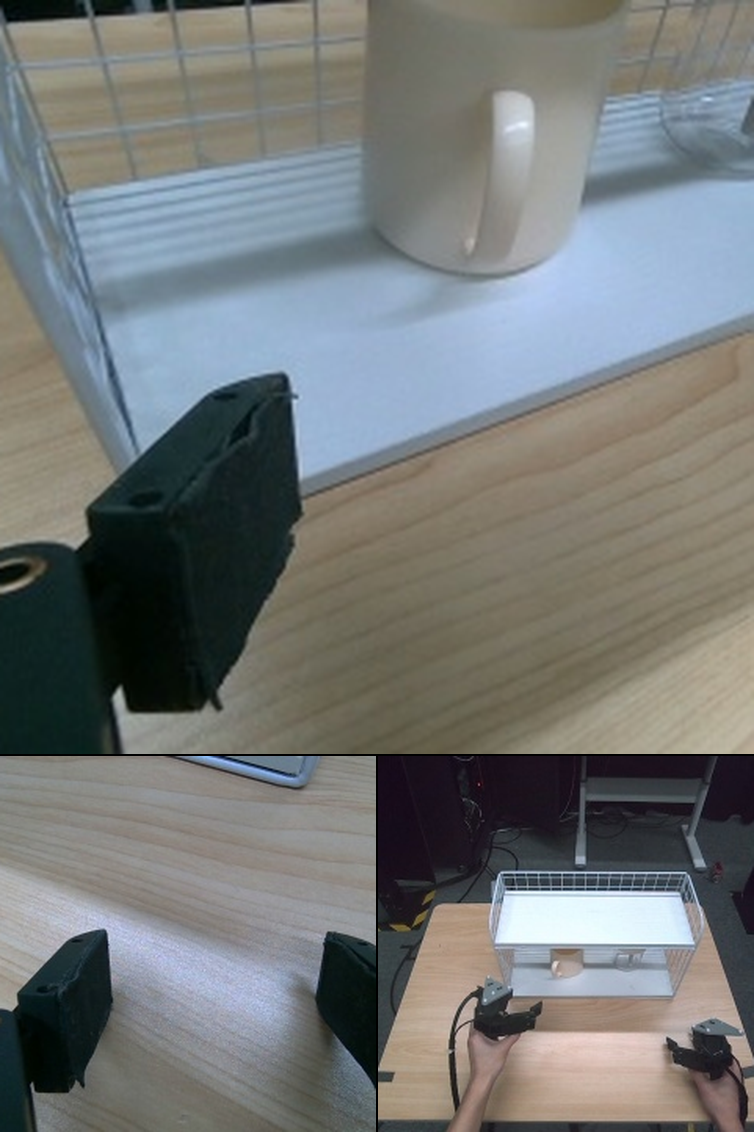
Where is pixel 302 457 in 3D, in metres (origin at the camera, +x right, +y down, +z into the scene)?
(-0.020, 0.023, 0.201)

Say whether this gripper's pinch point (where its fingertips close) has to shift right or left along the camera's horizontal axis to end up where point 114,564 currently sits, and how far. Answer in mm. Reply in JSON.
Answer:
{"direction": "left", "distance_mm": 50}

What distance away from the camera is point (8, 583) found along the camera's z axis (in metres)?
0.068

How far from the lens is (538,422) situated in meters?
0.230

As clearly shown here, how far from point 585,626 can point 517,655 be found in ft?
0.072

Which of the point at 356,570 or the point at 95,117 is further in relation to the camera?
the point at 95,117

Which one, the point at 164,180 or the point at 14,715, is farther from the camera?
the point at 164,180

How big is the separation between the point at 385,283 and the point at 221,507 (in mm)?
176

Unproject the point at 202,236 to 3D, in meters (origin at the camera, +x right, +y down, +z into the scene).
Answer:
(-0.062, -0.051, 0.258)

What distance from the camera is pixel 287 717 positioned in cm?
17.2

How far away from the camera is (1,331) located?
0.248m

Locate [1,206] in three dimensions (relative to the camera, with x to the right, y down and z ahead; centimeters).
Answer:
(-5.6, -2.6, 11.0)

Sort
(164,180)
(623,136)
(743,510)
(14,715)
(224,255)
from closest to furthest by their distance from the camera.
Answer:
(14,715) < (743,510) < (224,255) < (164,180) < (623,136)

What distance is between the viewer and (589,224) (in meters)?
0.272

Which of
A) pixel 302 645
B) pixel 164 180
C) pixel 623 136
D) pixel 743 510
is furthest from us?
pixel 623 136

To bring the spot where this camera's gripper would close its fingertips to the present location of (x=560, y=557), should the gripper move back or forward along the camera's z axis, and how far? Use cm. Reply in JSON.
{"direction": "forward", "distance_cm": 8.7}

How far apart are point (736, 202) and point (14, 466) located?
0.295 m

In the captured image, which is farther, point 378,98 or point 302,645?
point 378,98

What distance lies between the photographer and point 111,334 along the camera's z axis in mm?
229

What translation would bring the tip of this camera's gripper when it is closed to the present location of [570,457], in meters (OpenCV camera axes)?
(0.040, 0.019, 0.110)

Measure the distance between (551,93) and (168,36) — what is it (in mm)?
270

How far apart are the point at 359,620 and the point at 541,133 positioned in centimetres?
15.2

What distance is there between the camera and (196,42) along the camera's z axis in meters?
0.382

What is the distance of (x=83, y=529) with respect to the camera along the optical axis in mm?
203

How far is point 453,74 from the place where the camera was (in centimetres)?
19.4

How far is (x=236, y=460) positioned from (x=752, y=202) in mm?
291

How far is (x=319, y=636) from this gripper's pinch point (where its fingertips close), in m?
0.104
